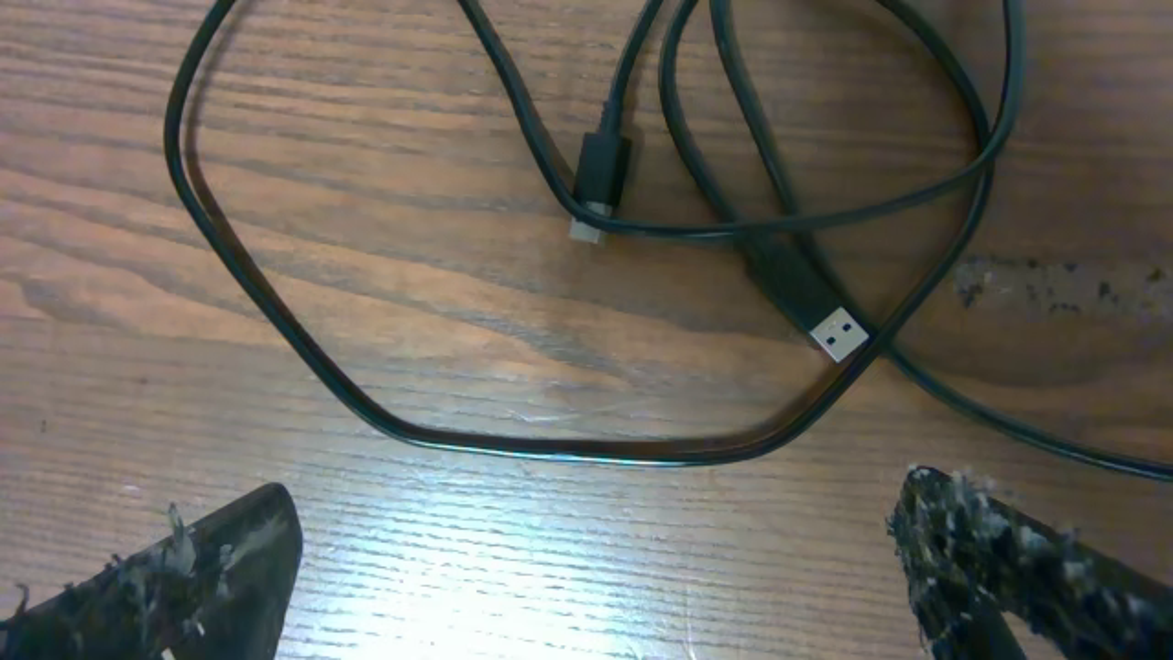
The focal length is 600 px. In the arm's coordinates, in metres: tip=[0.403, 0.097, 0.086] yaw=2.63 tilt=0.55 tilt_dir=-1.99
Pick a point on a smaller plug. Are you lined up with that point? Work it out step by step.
Smaller plug: pixel (592, 184)
Going straight down, the gripper lands at: (598, 475)
Gap right in the image ≈ -0.002 m
Gap up in the image ≈ 0.091 m
Image right, in the arm's axes = (cos(yaw), sin(yaw)) = (cos(2.63), sin(2.63)) = (-0.872, 0.490)
Image up, in the arm's axes = (-sin(yaw), cos(yaw)) = (-0.490, -0.872)
Move = gap right × image right + gap up × image up = -0.002 × (-0.872, 0.490) + 0.091 × (-0.490, -0.872) = (-0.043, -0.080) m
Goal = tip + move = (0.403, 0.097) + (-0.043, -0.080) = (0.360, 0.017) m
Length of the move = √((-0.043)² + (-0.080)²) = 0.091 m
Lined up (within 0.02 m)? 0.091 ≥ 0.02, so no
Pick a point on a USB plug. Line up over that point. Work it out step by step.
USB plug: pixel (838, 332)
Going straight down, the gripper lands at: (598, 475)
Gap right in the image ≈ 0.073 m
Gap up in the image ≈ 0.044 m
Image right, in the arm's axes = (cos(yaw), sin(yaw)) = (cos(2.63), sin(2.63)) = (-0.872, 0.490)
Image up, in the arm's axes = (-sin(yaw), cos(yaw)) = (-0.490, -0.872)
Move = gap right × image right + gap up × image up = 0.073 × (-0.872, 0.490) + 0.044 × (-0.490, -0.872) = (-0.085, -0.003) m
Goal = tip + move = (0.403, 0.097) + (-0.085, -0.003) = (0.318, 0.094) m
Length of the move = √((-0.085)² + (-0.003)²) = 0.085 m
Lined up to begin with (within 0.02 m)? 0.085 ≥ 0.02, so no
